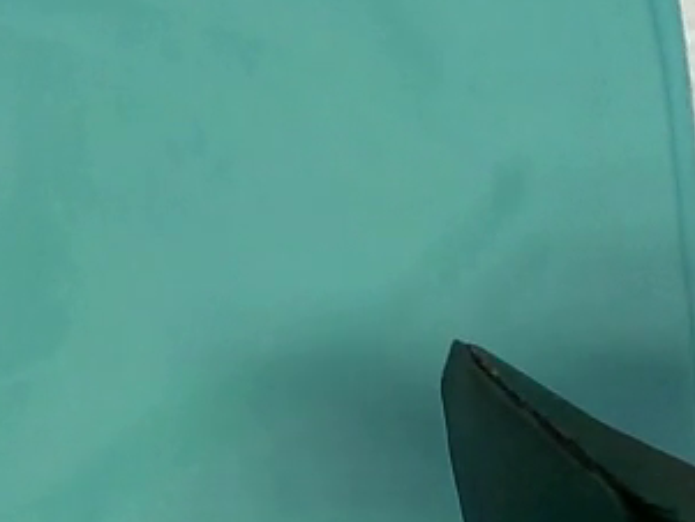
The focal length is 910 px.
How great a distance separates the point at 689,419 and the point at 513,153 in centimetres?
8.1

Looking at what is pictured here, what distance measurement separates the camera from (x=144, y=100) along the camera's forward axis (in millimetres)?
270

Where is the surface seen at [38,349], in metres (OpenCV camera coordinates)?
(-0.102, 0.029, 0.289)

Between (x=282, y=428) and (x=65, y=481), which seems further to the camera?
(x=65, y=481)

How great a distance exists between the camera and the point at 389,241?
256 millimetres

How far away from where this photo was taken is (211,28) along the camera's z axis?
0.262 m

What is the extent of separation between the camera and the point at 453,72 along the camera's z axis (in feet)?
0.809

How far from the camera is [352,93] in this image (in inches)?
10.00

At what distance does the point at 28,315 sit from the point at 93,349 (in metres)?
0.026

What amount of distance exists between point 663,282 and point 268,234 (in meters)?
0.106

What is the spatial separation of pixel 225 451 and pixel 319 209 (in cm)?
8.1

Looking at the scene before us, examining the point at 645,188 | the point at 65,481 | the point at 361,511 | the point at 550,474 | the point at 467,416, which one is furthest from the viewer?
the point at 65,481

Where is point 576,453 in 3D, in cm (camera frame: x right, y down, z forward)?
(2.4, 2.1, 10.1)

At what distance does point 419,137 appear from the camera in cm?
25.1

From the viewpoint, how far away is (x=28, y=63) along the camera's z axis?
10.96 inches

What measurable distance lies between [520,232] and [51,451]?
0.166 meters

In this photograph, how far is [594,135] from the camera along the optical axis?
0.786 feet

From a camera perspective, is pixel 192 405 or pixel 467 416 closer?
pixel 467 416

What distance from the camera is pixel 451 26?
0.246 meters

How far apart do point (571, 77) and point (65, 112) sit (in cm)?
15.0

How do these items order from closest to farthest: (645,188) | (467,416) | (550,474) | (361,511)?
1. (550,474)
2. (467,416)
3. (645,188)
4. (361,511)

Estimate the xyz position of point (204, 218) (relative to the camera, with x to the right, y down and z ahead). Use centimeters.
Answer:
(-4.3, -1.3, 26.9)

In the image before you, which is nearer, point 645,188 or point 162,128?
point 645,188
